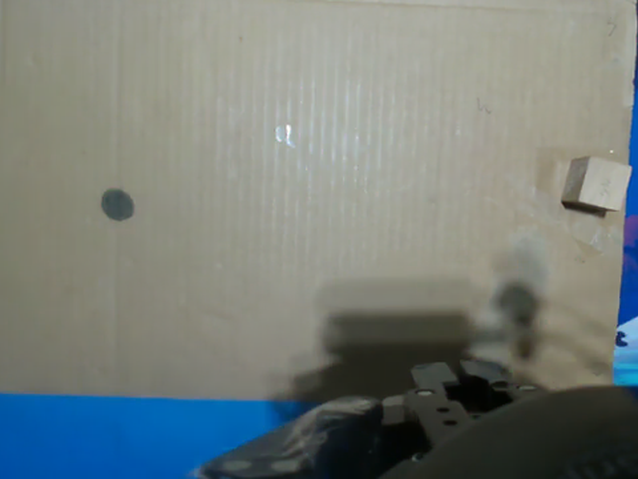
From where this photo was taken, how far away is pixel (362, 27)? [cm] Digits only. 39.7
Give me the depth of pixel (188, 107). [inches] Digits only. 15.9
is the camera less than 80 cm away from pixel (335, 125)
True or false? True
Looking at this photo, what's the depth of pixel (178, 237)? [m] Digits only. 0.407
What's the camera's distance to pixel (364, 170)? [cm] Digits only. 40.1
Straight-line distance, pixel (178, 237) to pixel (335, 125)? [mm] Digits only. 128
